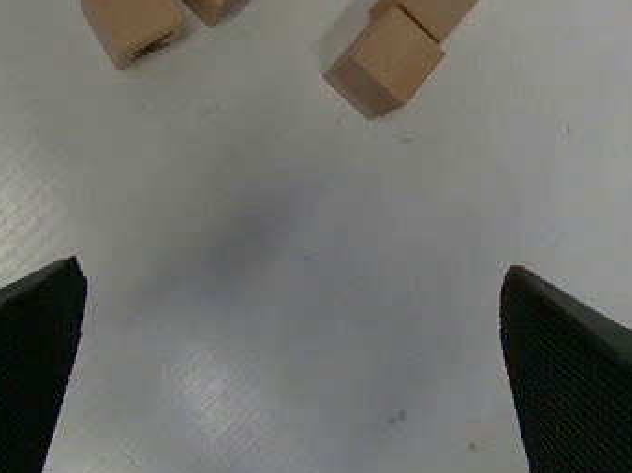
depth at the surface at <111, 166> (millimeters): 300
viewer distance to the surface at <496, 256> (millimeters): 346
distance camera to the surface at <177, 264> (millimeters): 307
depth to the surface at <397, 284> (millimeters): 333
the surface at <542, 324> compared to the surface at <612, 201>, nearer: surface at <542, 324>
